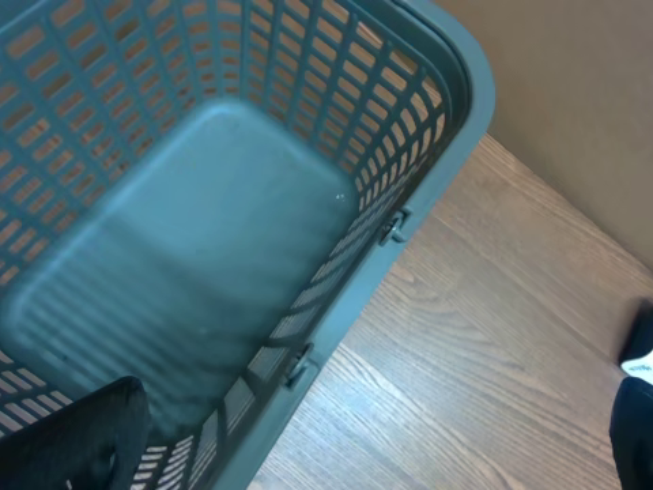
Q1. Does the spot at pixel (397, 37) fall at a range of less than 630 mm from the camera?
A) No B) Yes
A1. B) Yes

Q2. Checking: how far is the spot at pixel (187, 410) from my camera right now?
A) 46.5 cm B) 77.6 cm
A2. A) 46.5 cm

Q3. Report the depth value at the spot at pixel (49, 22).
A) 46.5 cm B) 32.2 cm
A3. B) 32.2 cm

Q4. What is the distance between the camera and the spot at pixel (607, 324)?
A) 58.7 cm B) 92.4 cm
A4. A) 58.7 cm

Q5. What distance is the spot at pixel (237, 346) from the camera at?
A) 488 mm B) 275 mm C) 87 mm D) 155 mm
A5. A) 488 mm

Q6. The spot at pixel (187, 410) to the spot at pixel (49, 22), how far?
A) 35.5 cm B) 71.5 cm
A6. A) 35.5 cm

